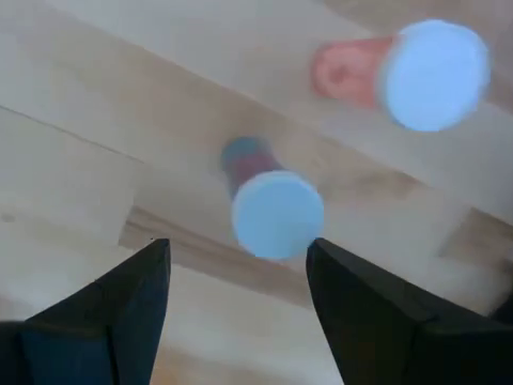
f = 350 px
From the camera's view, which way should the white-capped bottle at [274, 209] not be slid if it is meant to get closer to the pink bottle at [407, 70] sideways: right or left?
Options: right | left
left
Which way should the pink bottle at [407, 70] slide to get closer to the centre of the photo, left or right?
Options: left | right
left
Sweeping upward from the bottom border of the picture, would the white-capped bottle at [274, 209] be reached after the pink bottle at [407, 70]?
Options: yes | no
no
